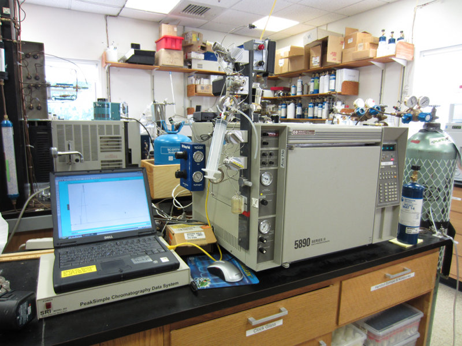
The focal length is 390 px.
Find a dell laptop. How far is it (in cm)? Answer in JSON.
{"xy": [104, 229], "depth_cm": 109.0}
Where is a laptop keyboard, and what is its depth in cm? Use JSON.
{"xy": [109, 251], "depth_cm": 103.3}
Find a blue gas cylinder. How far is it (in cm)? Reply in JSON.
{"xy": [410, 210], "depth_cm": 132.0}
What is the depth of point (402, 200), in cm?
134.6
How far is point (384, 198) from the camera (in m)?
1.278
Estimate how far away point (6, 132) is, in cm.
160.9
